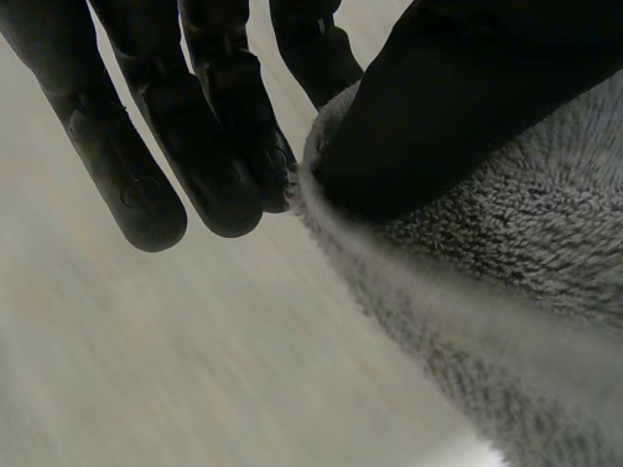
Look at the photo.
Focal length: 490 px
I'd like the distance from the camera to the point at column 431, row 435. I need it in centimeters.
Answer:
56.1 centimeters, roughly.
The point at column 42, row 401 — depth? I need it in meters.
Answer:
0.514 meters.
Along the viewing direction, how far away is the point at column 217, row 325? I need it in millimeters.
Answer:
The camera is 549 millimeters from the point at column 217, row 325.
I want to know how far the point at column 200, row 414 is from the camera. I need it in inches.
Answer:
Roughly 21.0 inches from the viewpoint.
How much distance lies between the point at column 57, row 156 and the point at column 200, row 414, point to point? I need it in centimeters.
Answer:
Around 34.1 centimeters, point to point.
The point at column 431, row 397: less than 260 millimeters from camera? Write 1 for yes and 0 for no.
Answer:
0
